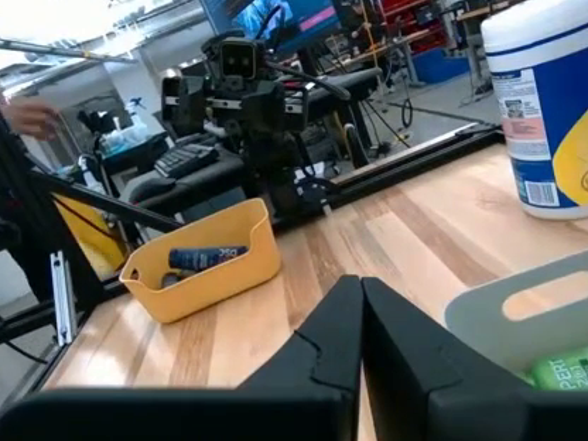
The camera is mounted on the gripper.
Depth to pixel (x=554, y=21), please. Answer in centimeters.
roughly 38.6 cm
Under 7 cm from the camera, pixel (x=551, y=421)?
yes
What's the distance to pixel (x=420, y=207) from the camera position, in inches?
roughly 25.1 in
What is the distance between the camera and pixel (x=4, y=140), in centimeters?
roughly 70.3 cm
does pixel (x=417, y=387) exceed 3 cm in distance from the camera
yes
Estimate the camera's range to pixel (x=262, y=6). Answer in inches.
roughly 49.4 in
